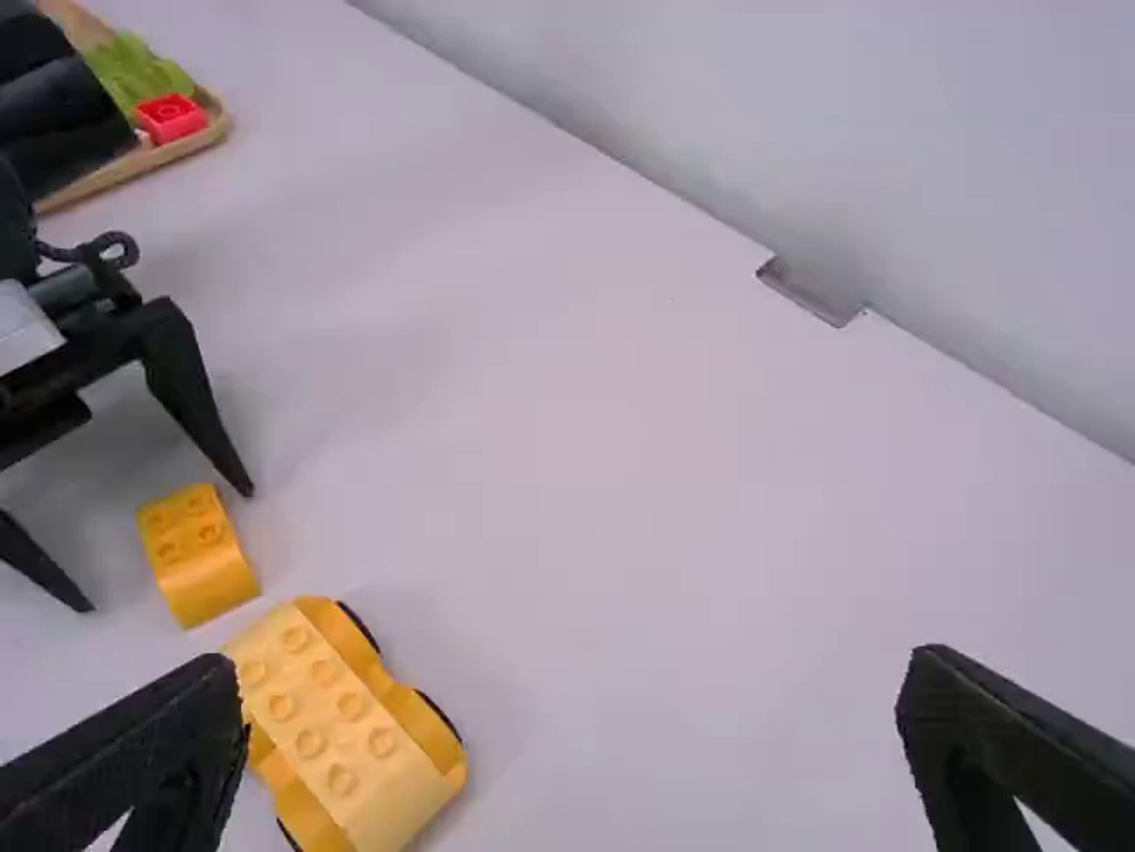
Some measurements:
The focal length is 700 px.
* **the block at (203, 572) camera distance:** 27.1 centimeters
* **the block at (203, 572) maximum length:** 5.4 centimeters
